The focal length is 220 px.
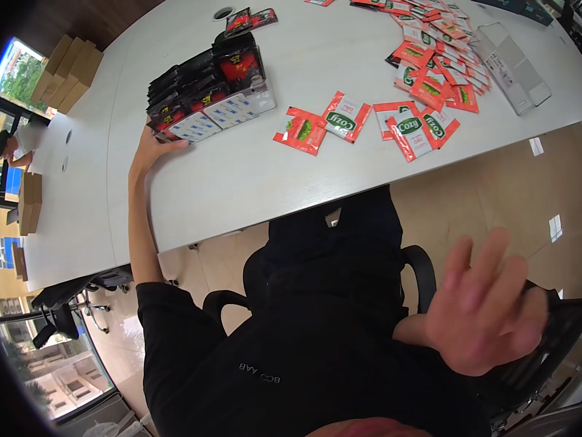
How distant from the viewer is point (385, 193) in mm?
571

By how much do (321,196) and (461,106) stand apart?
31.2cm

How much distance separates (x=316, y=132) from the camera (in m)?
0.33

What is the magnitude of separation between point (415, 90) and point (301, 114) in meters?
0.20

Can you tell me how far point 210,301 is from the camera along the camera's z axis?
56.0 cm

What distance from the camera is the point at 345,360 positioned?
0.40m

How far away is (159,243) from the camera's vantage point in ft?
1.23

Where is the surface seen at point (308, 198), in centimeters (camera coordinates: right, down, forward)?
(2.6, -2.9, 33.2)

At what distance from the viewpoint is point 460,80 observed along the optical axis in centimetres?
26.8

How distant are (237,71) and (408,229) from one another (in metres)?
1.00

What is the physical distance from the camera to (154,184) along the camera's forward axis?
0.38 metres

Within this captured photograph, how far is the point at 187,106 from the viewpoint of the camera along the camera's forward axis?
0.906 ft

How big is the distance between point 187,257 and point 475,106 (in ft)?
4.32

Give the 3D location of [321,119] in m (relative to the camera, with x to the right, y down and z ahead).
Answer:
(0.046, -0.155, 0.324)

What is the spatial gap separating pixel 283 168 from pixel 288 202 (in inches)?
2.13

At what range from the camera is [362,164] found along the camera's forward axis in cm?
31.7

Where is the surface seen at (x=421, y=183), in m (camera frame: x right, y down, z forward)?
(0.618, -0.158, 0.923)
